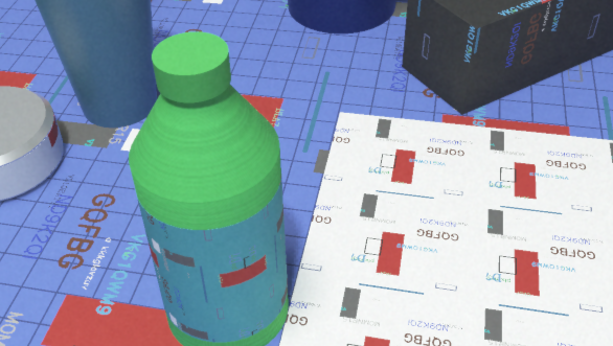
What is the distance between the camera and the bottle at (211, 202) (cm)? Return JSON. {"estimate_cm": 29.8}
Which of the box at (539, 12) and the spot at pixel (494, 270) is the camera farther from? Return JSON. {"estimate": "box at (539, 12)"}
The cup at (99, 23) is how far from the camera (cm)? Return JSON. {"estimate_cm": 44.7}
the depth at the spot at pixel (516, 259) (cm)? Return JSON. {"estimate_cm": 42.0}
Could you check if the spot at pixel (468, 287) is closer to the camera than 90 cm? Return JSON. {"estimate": true}
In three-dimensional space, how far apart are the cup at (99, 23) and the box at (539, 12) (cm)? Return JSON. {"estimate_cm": 28.1}
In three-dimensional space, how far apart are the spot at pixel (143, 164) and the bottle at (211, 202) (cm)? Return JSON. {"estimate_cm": 3.3}
